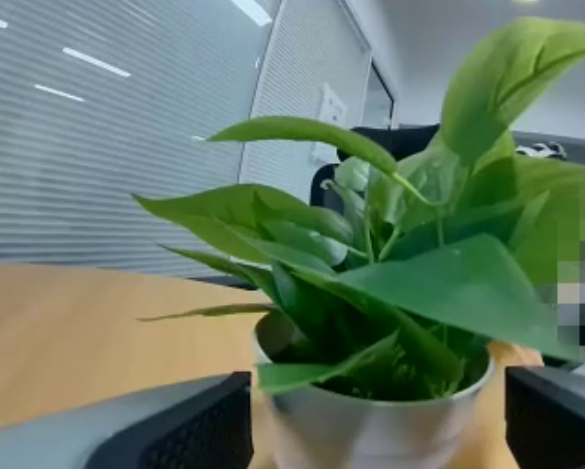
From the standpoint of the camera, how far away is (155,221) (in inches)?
37.76

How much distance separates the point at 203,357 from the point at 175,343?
0.154 feet

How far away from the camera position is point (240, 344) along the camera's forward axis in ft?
1.109

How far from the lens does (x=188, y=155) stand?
1.025 m

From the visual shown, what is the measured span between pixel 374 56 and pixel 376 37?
0.178 metres

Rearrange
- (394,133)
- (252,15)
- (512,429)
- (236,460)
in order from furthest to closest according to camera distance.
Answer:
(252,15)
(394,133)
(236,460)
(512,429)

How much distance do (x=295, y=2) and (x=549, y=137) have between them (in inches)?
109.57

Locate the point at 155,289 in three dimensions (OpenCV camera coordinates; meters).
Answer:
(-0.245, 0.094, 0.498)

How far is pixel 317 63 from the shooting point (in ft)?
5.097

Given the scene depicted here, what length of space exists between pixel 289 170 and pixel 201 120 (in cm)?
59.0

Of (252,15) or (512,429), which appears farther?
(252,15)

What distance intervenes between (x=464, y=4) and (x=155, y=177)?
3181 millimetres

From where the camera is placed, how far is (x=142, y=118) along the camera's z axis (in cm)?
85.5

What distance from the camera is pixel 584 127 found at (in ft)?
5.776

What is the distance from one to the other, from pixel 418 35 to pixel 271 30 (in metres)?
2.599

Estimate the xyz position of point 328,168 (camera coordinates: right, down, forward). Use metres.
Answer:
(0.117, -0.230, 0.950)

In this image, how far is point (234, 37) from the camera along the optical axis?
105.4 centimetres

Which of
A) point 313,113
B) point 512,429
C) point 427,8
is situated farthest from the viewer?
point 427,8

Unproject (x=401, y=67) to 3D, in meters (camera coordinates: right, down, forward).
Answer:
(1.167, -2.005, 2.811)

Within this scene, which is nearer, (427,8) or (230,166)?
(230,166)

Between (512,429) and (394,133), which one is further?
(394,133)

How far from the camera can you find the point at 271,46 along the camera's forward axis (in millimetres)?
1221

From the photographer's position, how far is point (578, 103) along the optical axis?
1.768m
